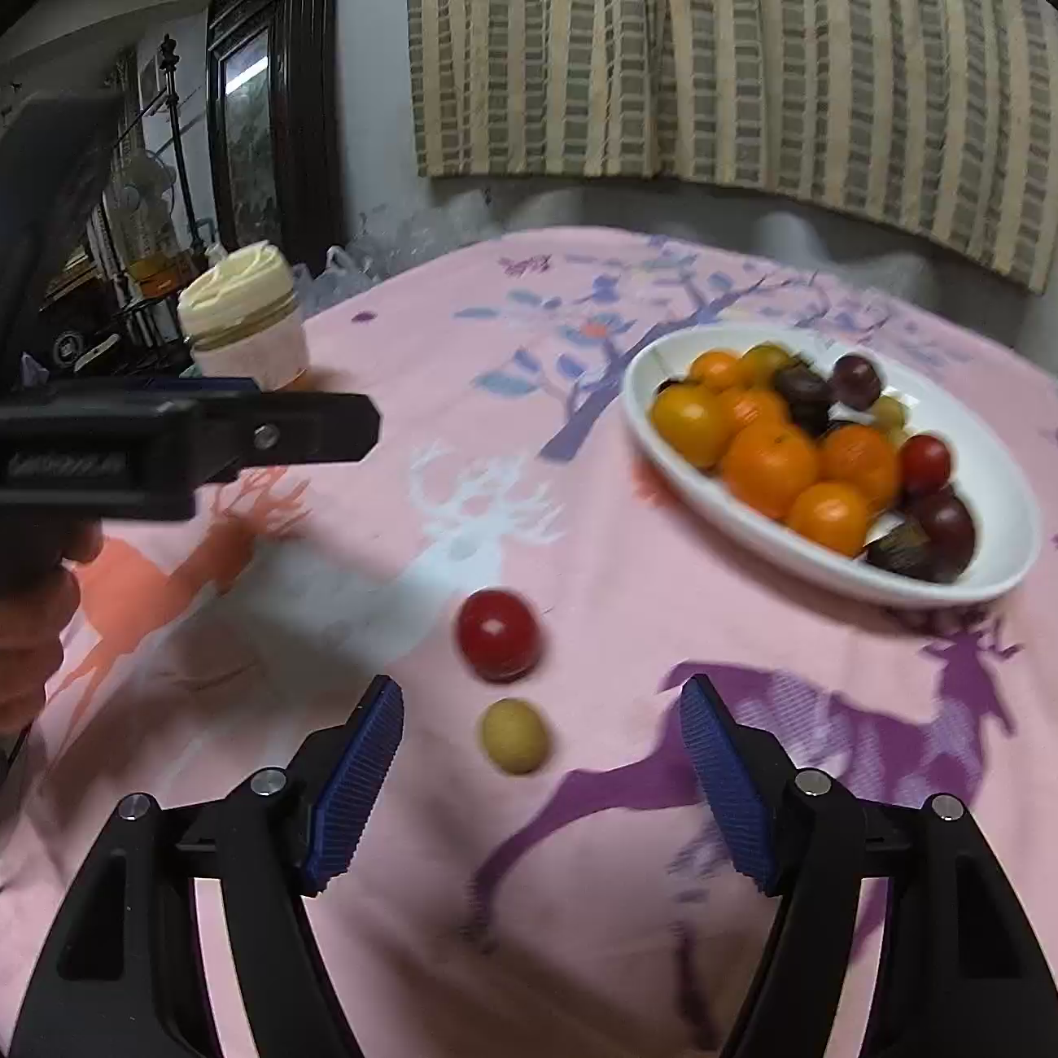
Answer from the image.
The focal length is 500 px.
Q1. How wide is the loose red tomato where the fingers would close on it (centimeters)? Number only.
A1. 2.9

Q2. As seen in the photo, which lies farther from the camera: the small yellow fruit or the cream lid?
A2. cream lid

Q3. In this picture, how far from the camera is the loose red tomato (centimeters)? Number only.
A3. 16.3

